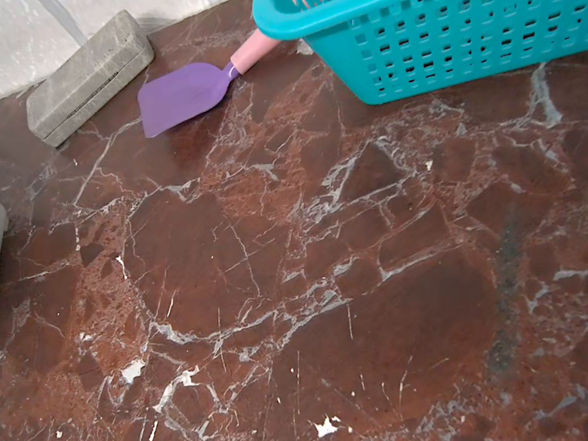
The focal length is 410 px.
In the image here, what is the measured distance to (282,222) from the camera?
0.302 metres

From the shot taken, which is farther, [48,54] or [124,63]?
[48,54]

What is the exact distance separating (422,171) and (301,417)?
0.163 metres

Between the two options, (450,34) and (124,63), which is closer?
(450,34)

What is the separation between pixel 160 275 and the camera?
0.328 metres

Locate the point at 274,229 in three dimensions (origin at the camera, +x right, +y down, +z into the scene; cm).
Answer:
(-1.5, 0.8, 30.2)

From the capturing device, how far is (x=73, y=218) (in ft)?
1.343

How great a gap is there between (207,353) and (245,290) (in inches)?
1.94

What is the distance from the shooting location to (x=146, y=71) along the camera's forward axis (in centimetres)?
46.7

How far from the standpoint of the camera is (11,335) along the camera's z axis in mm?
372

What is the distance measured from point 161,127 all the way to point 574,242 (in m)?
0.321

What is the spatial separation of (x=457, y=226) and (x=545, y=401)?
96 millimetres

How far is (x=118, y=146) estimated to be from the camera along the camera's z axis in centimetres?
43.1

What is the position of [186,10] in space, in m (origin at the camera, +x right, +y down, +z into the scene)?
(-0.133, -0.237, 0.515)

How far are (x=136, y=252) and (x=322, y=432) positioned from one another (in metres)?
0.216

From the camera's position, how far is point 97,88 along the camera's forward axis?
46.0 centimetres

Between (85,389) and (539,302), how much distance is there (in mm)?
317

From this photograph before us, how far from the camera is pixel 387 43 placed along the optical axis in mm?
246

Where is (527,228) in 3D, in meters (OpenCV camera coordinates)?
(0.128, 0.005, 0.233)

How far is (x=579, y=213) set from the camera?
0.742 ft

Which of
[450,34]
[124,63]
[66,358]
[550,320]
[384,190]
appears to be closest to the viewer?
[550,320]

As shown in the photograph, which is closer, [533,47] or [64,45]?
[533,47]

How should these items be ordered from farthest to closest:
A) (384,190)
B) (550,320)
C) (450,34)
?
(384,190)
(450,34)
(550,320)
